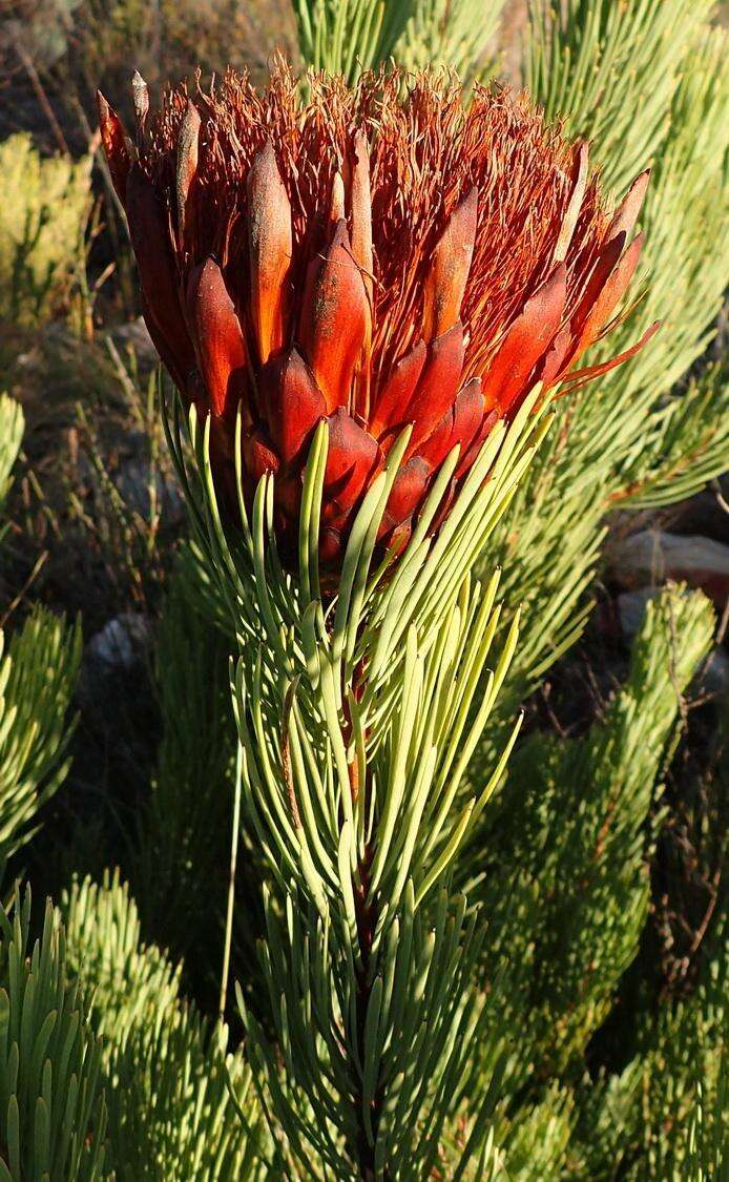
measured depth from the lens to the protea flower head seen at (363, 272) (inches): 11
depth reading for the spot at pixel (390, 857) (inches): 12
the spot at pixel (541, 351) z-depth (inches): 11
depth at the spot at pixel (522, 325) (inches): 11
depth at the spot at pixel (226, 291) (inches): 11
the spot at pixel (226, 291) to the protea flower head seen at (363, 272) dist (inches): 1
